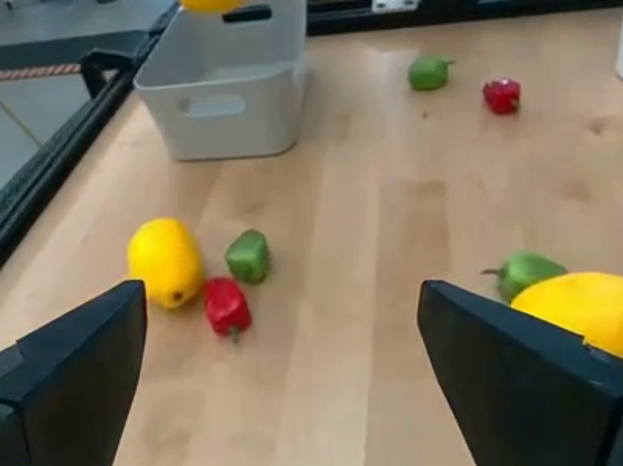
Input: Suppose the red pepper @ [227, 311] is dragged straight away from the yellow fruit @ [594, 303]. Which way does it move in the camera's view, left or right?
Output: left
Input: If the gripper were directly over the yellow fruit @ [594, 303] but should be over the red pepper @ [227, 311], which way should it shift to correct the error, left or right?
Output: left
